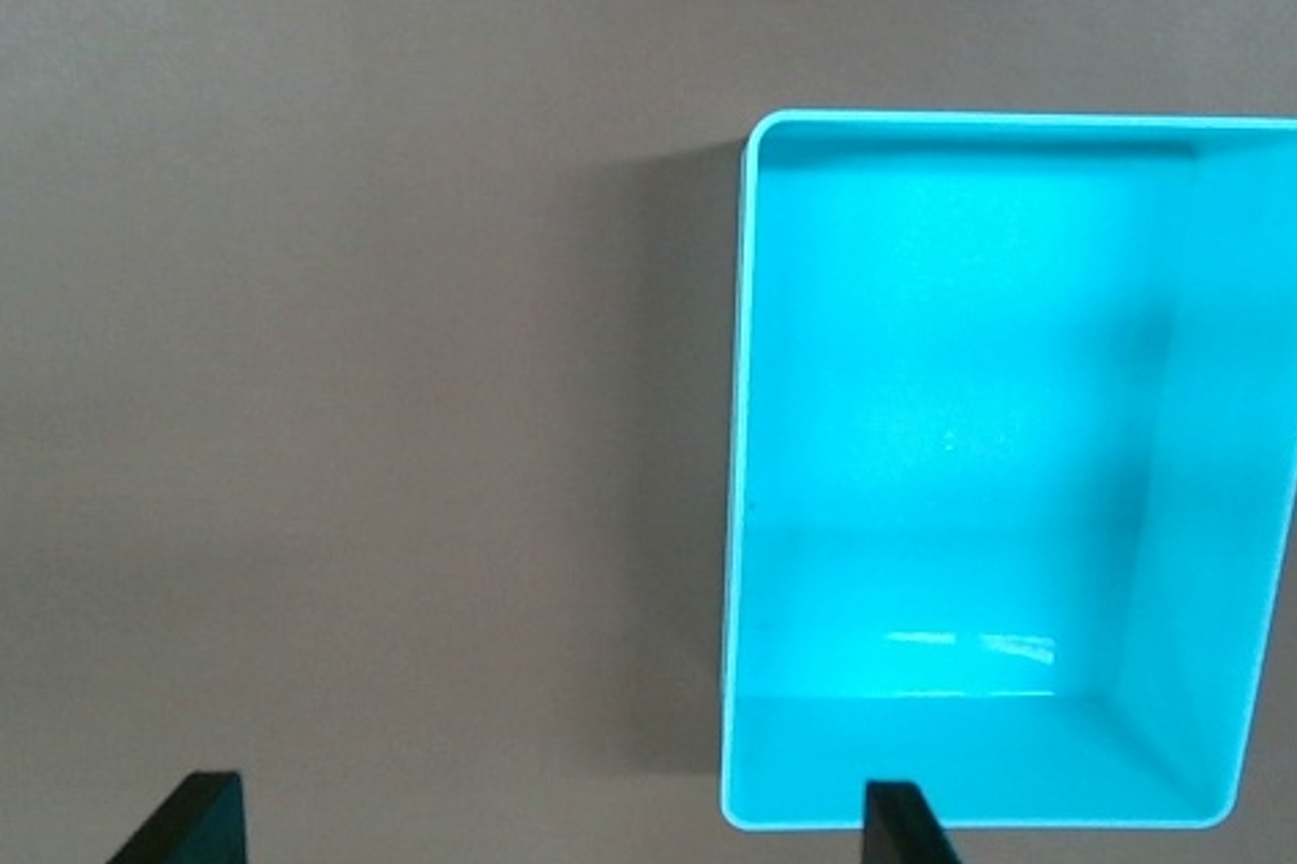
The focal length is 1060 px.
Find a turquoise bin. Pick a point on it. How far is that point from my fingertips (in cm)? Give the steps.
Where the fingertips would meet: pixel (564, 802), depth ≈ 16.4 cm
Turquoise bin: pixel (1028, 333), depth ≈ 52.5 cm
Forward = object depth − fingertip depth = 52.5 − 16.4 = 36.1 cm
Right of the fingertips ≈ 20.8 cm
Down from the fingertips ≈ -10.2 cm
Total distance = √(forward² + right² + down²) = √(36.1² + 20.8² + (-10.2)²) = 42.9 cm
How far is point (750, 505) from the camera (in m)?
0.55
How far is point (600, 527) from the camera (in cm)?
54.9
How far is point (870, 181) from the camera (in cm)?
50.4
